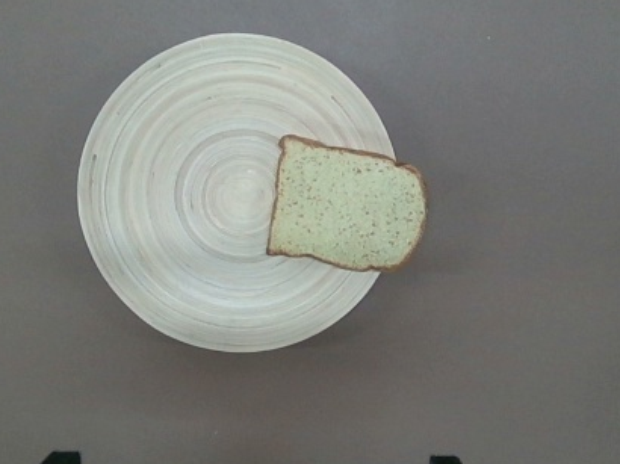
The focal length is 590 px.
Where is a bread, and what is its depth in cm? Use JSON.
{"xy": [348, 207], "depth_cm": 53.9}
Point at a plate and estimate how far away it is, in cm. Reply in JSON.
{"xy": [177, 170], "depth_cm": 56.7}
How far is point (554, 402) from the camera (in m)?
0.638
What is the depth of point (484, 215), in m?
0.592
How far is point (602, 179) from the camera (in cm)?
58.4
